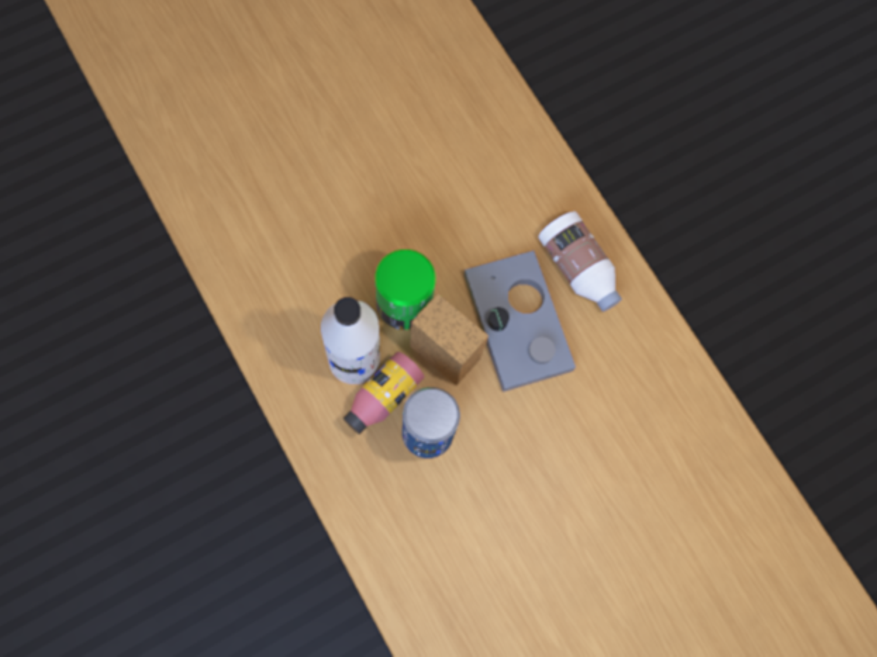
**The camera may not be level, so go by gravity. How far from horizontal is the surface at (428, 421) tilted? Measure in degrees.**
0 degrees

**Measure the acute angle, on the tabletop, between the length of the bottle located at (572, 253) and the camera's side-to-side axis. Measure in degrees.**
59 degrees

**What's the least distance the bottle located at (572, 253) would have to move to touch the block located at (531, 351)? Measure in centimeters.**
1.5 cm

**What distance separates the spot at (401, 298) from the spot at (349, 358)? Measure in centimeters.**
10.2 cm

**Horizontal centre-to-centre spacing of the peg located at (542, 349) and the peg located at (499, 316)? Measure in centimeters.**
6.8 cm

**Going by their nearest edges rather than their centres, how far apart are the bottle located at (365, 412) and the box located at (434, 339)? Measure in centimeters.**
2.2 cm

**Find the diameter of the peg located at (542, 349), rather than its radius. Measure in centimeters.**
3.3 cm

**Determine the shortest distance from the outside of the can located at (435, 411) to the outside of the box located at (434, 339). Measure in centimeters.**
3.8 cm

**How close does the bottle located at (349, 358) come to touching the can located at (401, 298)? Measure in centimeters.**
2.9 cm

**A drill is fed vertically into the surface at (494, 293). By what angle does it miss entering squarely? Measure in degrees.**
0 degrees

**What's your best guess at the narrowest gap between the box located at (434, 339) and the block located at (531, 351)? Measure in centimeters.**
1.4 cm

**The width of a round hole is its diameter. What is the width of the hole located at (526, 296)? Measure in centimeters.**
4.8 cm

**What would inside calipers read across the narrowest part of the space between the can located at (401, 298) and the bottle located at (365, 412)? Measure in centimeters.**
3.6 cm

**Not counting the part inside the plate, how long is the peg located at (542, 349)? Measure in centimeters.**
1.3 cm

